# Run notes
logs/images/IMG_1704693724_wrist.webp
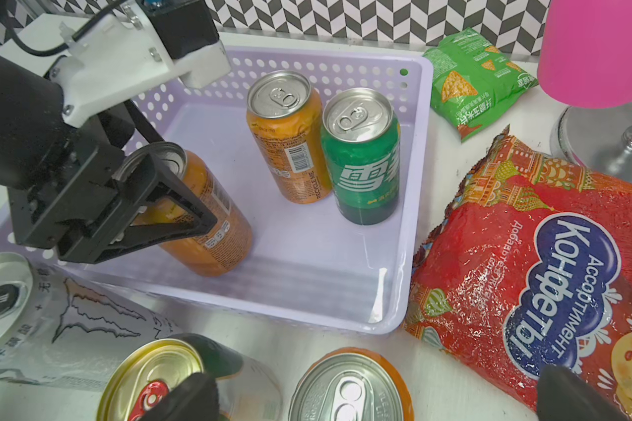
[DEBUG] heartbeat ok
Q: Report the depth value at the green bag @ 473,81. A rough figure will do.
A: About 0.39 m.
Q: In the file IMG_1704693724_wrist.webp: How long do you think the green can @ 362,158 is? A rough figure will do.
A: About 0.12 m.
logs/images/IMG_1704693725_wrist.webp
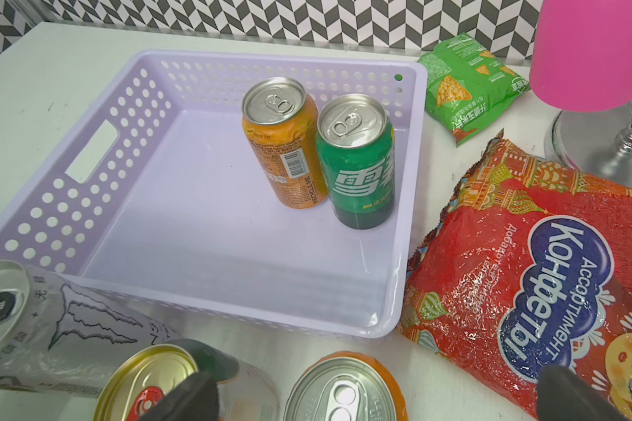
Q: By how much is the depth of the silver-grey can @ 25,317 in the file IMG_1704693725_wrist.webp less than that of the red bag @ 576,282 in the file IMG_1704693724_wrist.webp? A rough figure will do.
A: 0.08 m.
